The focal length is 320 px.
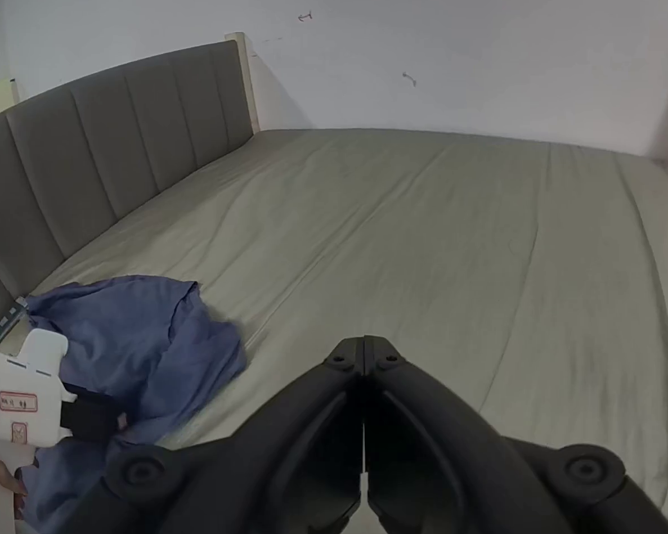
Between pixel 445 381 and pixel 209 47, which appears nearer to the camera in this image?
pixel 445 381

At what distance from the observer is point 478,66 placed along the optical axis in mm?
720

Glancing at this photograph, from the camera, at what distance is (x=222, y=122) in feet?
3.049

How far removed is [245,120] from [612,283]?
113.4 cm

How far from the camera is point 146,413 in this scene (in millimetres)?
301

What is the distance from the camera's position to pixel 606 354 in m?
0.267

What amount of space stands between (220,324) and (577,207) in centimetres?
64.1

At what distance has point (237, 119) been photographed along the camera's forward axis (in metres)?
0.988

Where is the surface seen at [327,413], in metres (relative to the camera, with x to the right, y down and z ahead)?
(-0.002, 0.037, 0.076)

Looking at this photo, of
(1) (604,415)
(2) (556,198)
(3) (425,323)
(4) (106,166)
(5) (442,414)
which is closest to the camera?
(5) (442,414)

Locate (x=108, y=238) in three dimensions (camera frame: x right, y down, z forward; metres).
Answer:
(-0.512, -0.042, 0.614)

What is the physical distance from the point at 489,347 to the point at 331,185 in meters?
0.466

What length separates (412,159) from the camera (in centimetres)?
72.5

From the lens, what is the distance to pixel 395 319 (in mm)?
373

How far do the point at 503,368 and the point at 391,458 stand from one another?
270mm

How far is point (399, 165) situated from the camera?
2.326ft

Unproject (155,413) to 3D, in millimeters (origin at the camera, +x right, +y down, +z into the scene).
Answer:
(-197, 169, 301)

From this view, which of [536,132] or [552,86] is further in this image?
[536,132]

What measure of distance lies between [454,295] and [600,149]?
78.7 cm

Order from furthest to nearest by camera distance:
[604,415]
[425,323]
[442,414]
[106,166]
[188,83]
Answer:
1. [188,83]
2. [106,166]
3. [425,323]
4. [604,415]
5. [442,414]

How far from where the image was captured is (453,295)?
0.387m

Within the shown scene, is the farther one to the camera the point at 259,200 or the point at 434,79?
the point at 434,79

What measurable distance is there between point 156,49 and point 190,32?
248mm
